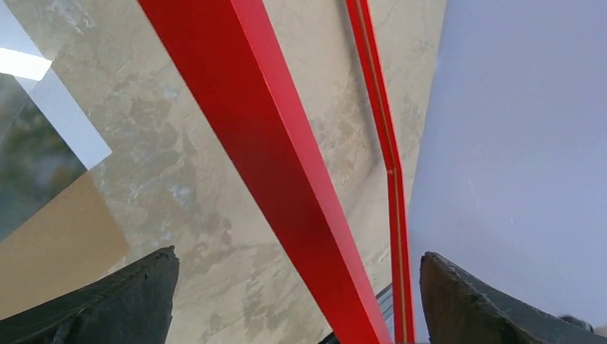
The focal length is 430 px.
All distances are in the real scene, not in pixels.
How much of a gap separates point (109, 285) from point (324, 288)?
0.331 ft

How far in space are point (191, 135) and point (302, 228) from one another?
17.1 cm

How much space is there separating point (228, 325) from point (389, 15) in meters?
0.402

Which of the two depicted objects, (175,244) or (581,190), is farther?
(581,190)

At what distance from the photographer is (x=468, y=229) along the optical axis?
0.784 metres

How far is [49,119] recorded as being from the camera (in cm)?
21.8

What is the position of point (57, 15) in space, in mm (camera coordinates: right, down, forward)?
(-120, -76, 216)

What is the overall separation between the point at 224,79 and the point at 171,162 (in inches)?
7.51

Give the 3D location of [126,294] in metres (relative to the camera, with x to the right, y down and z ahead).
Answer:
(-0.044, 0.030, 0.107)

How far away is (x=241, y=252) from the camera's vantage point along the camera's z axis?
1.246 feet

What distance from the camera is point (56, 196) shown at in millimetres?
229

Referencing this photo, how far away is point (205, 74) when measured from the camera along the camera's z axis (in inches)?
4.56

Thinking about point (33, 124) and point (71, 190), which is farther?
point (71, 190)

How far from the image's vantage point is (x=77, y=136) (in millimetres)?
231

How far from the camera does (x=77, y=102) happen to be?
232 millimetres

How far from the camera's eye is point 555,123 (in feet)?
2.270

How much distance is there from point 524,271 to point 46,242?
2.443ft

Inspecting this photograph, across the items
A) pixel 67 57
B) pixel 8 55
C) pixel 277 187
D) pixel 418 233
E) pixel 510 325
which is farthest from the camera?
pixel 418 233

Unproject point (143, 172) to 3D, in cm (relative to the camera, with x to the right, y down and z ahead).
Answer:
(-10.2, 0.1, 27.8)

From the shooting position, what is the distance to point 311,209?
0.152 meters

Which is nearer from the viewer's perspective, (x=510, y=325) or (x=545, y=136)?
(x=510, y=325)

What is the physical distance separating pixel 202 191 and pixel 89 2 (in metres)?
0.145

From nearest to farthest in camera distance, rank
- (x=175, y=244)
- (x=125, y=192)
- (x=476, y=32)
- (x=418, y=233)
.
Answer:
(x=125, y=192) < (x=175, y=244) < (x=476, y=32) < (x=418, y=233)
